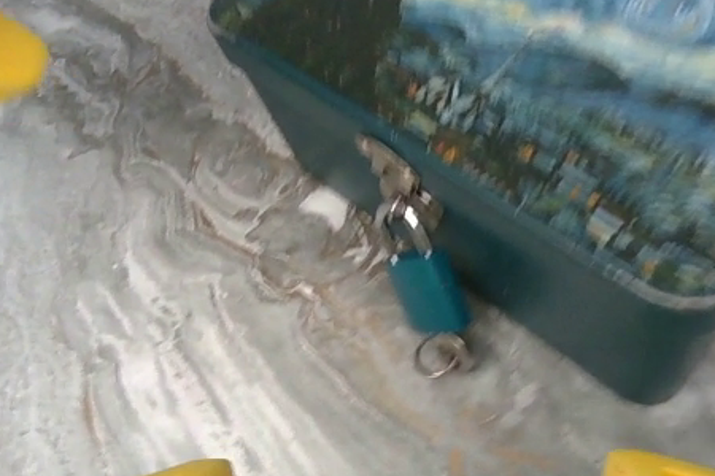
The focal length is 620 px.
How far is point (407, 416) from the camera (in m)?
0.193
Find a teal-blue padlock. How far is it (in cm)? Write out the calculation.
Pixel: (421, 273)
Edge pixels: (392, 203), (446, 333)
Size in the image = sqrt((446 - 392)^2 + (333 - 203)^2) = 141 px
True size: about 4.2 cm
Depth = focal length * true size / size in the image = 620 * 4.2 / 141 = 18.5 cm
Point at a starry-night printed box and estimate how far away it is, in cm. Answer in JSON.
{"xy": [623, 67], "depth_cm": 14.7}
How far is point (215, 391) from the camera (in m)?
0.210
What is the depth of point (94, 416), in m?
0.215
